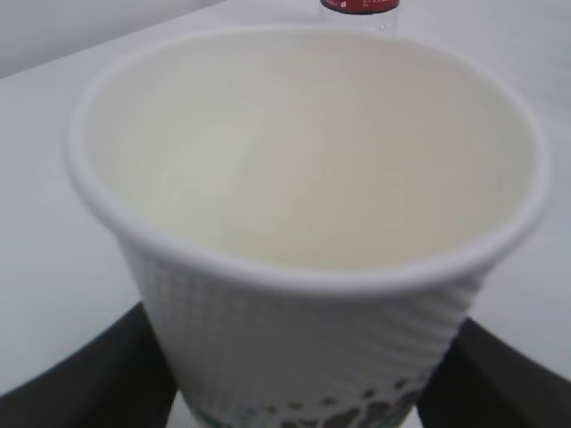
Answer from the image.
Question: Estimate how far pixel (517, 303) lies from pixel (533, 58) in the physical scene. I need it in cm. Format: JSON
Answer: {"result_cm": 23.7}

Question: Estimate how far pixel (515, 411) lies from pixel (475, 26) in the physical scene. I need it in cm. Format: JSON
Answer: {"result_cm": 38.6}

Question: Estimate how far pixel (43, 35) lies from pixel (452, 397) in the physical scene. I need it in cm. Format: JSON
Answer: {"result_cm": 36.1}

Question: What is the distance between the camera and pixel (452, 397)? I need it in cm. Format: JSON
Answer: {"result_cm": 8.2}

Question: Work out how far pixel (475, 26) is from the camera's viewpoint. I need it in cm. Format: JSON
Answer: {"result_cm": 38.0}

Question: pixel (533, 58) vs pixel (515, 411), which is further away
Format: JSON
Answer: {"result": "pixel (533, 58)"}

